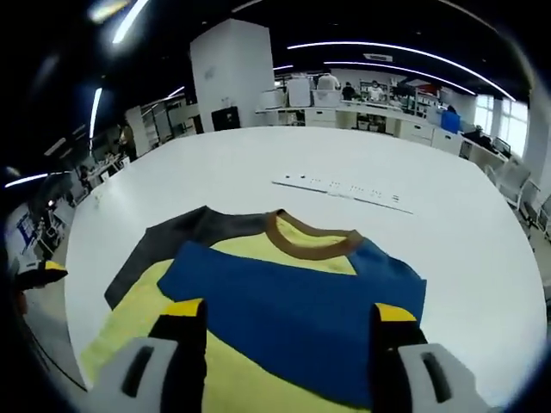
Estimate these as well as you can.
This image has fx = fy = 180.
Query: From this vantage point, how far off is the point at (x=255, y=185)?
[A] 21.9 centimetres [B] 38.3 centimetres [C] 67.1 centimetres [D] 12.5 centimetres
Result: [B]
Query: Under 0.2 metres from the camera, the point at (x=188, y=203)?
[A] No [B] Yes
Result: [A]
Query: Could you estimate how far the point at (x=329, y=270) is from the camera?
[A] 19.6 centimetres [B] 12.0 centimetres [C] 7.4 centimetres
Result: [A]
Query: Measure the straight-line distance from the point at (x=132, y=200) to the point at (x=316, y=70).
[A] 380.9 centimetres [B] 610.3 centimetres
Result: [B]
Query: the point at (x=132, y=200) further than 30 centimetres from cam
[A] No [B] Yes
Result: [B]
